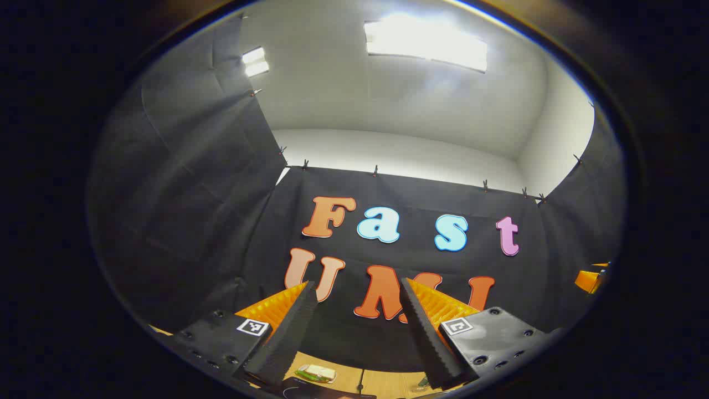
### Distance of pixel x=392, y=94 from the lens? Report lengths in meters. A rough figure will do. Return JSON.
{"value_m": 1.7}

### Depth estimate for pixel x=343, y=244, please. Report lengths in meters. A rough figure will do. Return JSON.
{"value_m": 0.8}

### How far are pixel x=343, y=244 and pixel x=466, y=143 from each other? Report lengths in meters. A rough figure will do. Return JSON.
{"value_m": 2.3}

